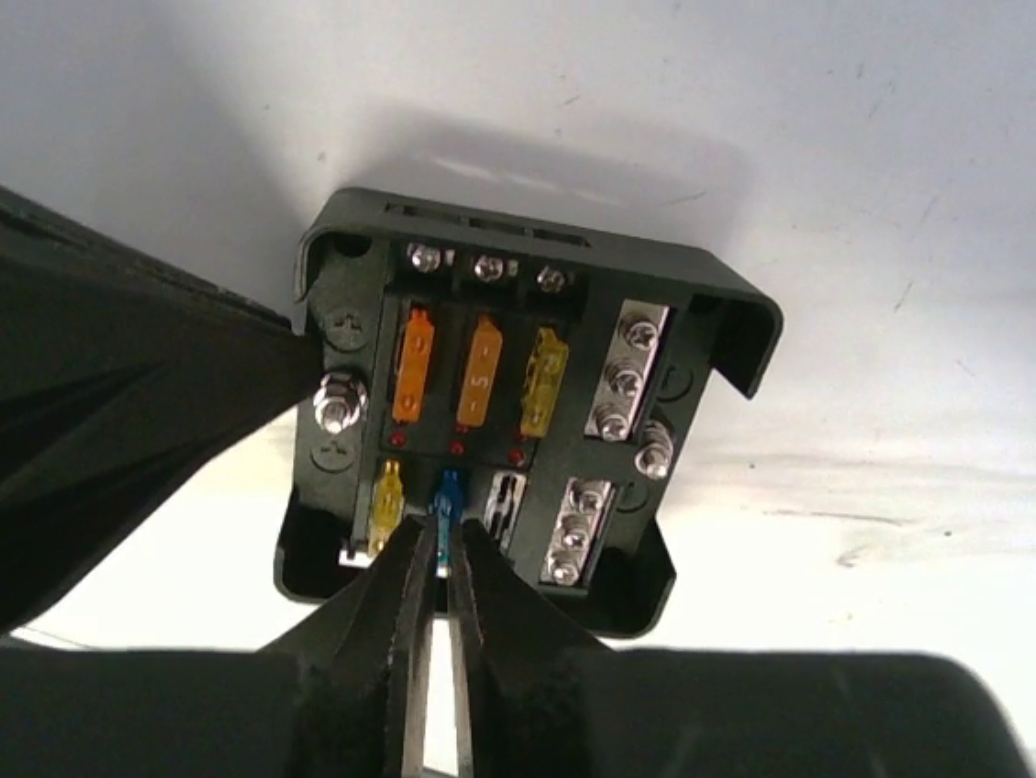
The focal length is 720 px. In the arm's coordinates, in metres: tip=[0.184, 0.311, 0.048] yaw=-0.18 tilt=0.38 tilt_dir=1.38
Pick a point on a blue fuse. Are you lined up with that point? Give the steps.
Blue fuse: at (451, 496)
Where the gripper would land: (428, 503)
Error right in the picture ≈ 0.005 m
Error up in the picture ≈ 0.001 m
Picture right, in the arm's axes = (cos(yaw), sin(yaw)) = (cos(-0.18), sin(-0.18)) = (0.984, -0.179)
Picture up, in the arm's axes = (-sin(yaw), cos(yaw)) = (0.179, 0.984)
Move = error right · picture right + error up · picture up = 0.005 · (0.984, -0.179) + 0.001 · (0.179, 0.984) = (0.005, 0.000) m
New position = tip + move = (0.184, 0.311) + (0.005, 0.000) = (0.189, 0.311) m
Length of the move = √(0.005² + 0.000²) = 0.005 m
Lined up (within 0.02 m)? 0.005 < 0.02, so yes
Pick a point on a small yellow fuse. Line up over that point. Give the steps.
Small yellow fuse: at (549, 358)
Where the gripper would land: (428, 503)
Error right in the picture ≈ 0.024 m
Error up in the picture ≈ 0.034 m
Picture right, in the arm's axes = (cos(yaw), sin(yaw)) = (cos(-0.18), sin(-0.18)) = (0.984, -0.179)
Picture up, in the arm's axes = (-sin(yaw), cos(yaw)) = (0.179, 0.984)
Move = error right · picture right + error up · picture up = 0.024 · (0.984, -0.179) + 0.034 · (0.179, 0.984) = (0.030, 0.029) m
New position = tip + move = (0.184, 0.311) + (0.030, 0.029) = (0.214, 0.340) m
Length of the move = √(0.030² + 0.029²) = 0.042 m
Lined up already (within 0.02 m)? 0.042 ≥ 0.02, so no
